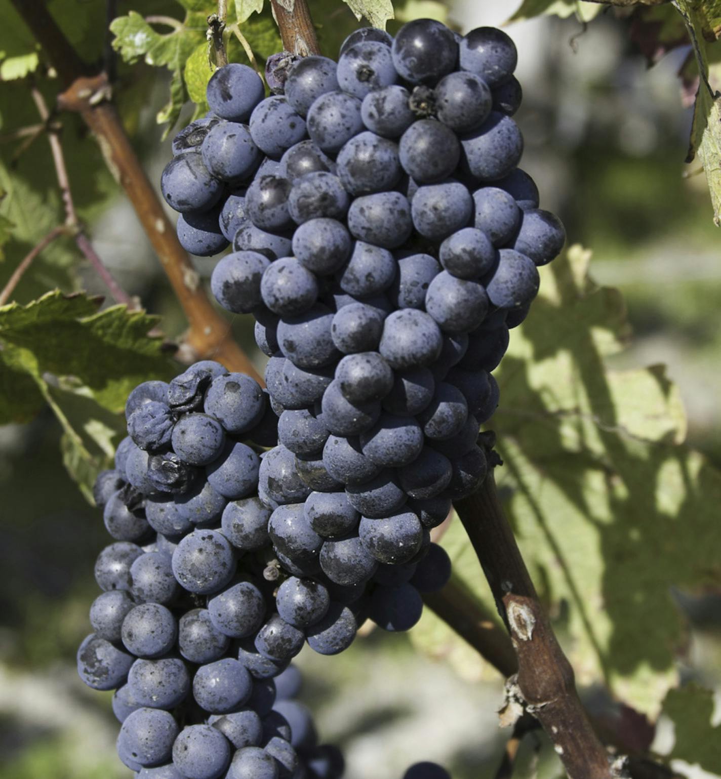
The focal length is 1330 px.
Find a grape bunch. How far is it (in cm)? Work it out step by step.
Pixel: (372, 286)
Opposite edges: (368, 29), (377, 622)
Apparent size = √((377 - 368)² + (622 - 29)²) = 593 px
Real size ≈ 12.9 cm
Depth = focal length × real size / apparent size = 1330 × 12.9 / 593 = 28.9 cm
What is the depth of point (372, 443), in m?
0.29
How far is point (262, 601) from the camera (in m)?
0.33
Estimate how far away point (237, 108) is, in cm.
29.6
